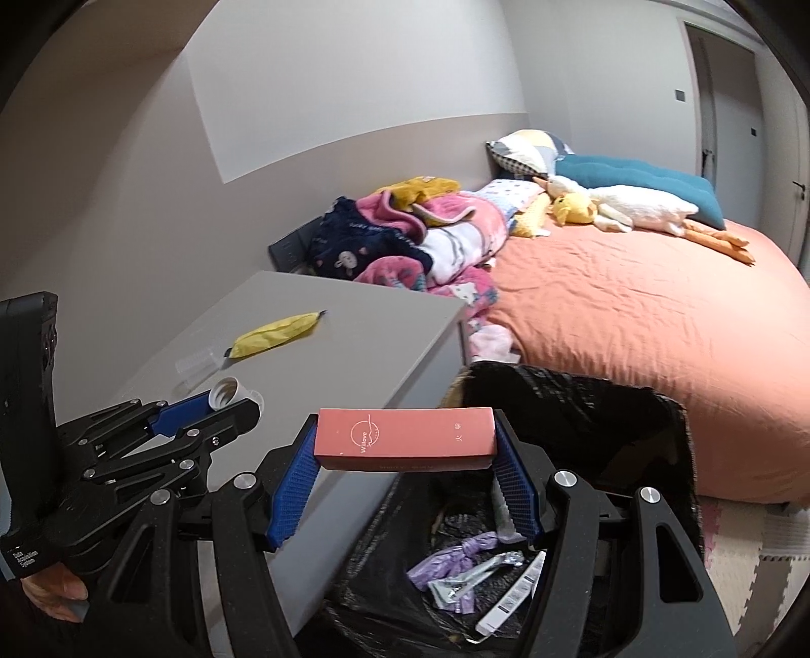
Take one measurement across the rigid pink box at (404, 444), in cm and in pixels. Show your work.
Actual span ≈ 2.2 cm
Endpoints: (404, 409), (405, 471)
Span in the image = √((405 - 404)² + (471 - 409)²) = 62 px
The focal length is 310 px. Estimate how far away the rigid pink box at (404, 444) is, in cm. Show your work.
Distance = focal length · actual span / span in the image = 310 · 2.2 / 62 = 11.0 cm
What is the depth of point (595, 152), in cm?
188.8
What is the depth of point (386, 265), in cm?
55.0
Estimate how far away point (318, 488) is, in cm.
22.4
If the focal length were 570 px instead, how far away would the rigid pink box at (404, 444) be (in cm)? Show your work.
Distance = focal length · actual span / span in the image = 570 · 2.2 / 62 = 20.2 cm
